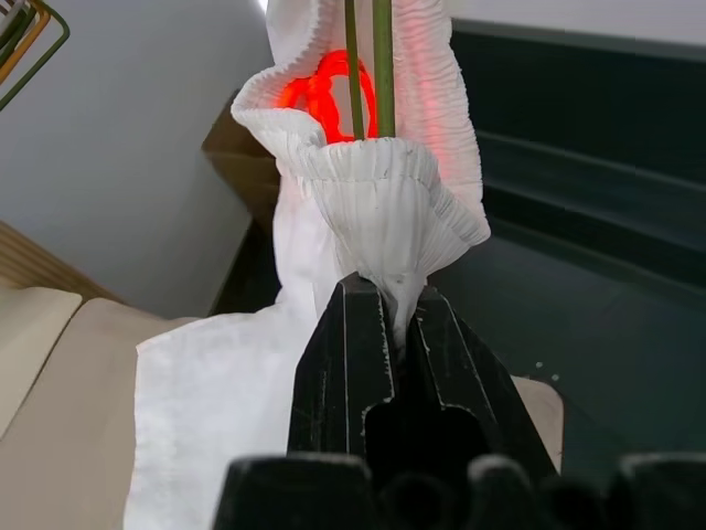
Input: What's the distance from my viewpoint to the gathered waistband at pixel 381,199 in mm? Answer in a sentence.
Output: That's 74mm.
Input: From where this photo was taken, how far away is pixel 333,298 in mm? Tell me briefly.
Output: Close to 73mm.
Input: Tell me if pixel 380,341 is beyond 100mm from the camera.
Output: no
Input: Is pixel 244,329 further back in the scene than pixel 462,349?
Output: yes
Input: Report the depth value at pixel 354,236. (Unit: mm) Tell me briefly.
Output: Somewhere near 79mm.
